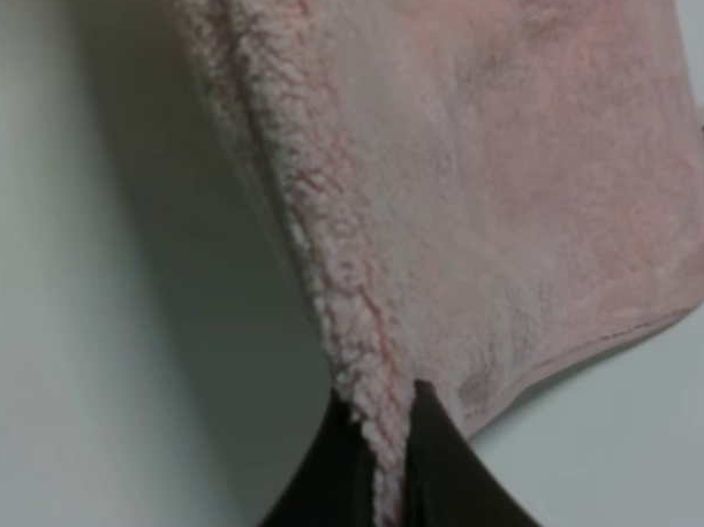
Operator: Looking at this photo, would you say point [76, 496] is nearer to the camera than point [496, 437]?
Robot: yes
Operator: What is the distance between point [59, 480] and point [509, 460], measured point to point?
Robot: Best guess: 173mm.
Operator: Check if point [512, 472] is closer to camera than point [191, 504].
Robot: no
